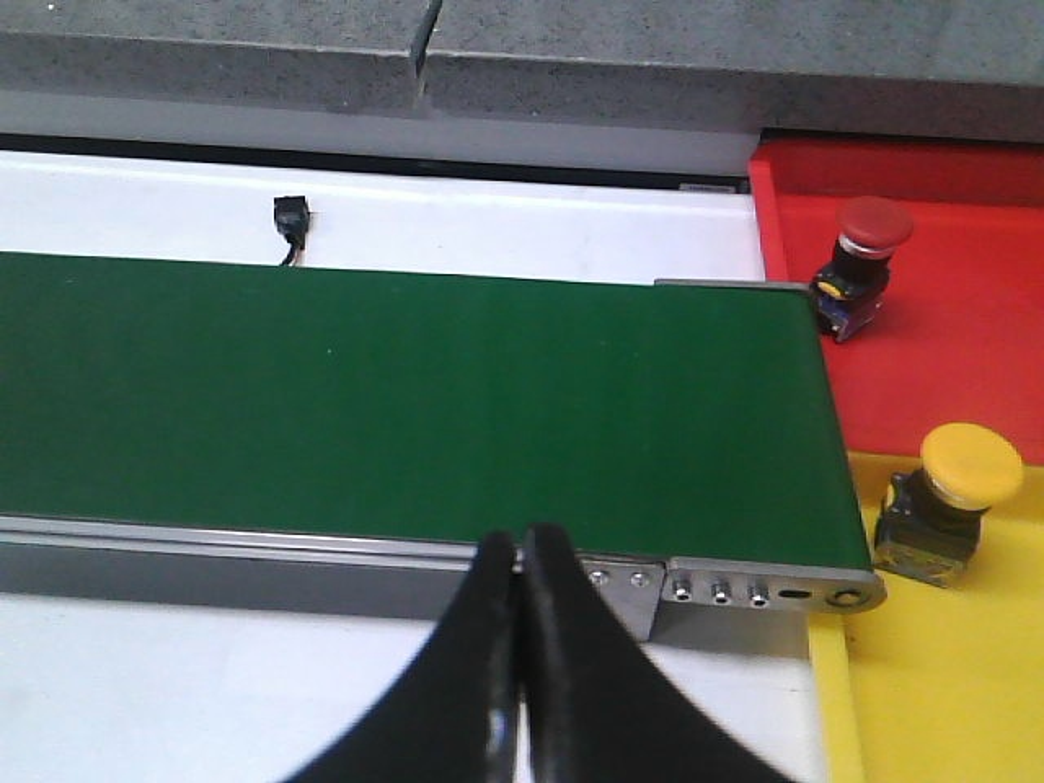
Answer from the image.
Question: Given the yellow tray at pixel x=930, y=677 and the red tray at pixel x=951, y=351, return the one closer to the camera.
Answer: the yellow tray

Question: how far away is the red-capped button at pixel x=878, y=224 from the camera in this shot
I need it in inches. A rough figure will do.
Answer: 16 inches

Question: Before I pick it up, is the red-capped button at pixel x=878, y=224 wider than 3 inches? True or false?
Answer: false

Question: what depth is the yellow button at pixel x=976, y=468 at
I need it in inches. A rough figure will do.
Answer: 12 inches

